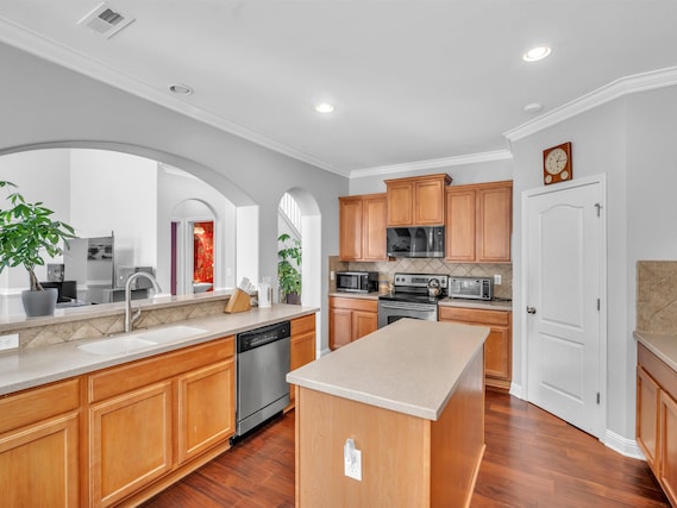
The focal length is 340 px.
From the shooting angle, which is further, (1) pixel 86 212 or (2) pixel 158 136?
(1) pixel 86 212

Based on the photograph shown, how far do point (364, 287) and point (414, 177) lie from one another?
5.33 ft

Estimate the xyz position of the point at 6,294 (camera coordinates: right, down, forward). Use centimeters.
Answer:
(-453, 55, 465)

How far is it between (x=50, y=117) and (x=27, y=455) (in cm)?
184

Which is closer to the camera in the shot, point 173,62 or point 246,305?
point 173,62

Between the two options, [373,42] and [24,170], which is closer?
[373,42]

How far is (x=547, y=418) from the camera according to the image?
3018mm

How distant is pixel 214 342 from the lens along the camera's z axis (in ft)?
7.88

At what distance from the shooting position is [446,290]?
14.5ft

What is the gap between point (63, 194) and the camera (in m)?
5.46

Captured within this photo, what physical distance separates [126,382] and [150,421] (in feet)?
1.01

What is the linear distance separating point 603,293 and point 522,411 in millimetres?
1325

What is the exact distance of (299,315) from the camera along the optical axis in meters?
3.16

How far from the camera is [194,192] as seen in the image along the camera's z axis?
546 cm

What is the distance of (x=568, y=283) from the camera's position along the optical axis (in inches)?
115

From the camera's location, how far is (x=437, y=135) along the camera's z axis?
359 cm

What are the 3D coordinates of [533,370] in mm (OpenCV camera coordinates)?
(1878, 1123, 3272)

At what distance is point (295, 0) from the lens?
1.68 metres

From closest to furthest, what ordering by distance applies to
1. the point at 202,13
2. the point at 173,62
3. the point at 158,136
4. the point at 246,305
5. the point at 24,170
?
the point at 202,13, the point at 173,62, the point at 158,136, the point at 246,305, the point at 24,170

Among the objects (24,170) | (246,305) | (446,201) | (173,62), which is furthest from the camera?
(24,170)

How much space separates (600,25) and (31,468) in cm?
357

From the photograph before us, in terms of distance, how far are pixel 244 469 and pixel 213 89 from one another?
9.03ft

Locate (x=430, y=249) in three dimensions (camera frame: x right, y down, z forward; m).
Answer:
(1.17, -0.06, 4.34)
